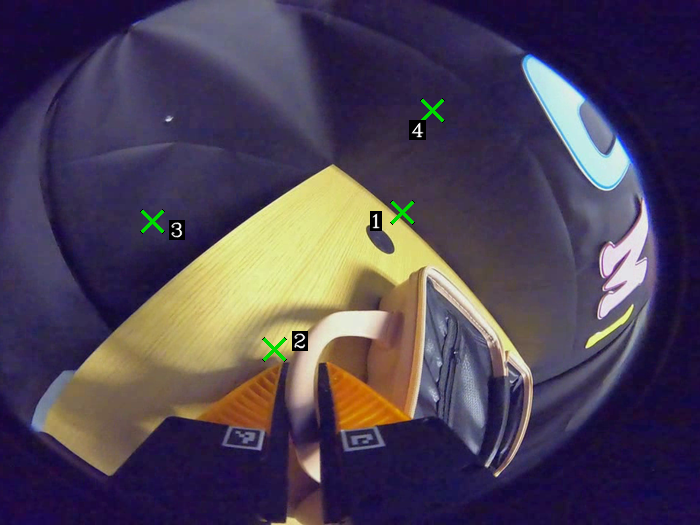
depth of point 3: 10 in.
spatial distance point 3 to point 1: 17 in.
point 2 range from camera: 6 in.
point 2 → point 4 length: 15 in.
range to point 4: 10 in.
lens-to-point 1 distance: 17 in.
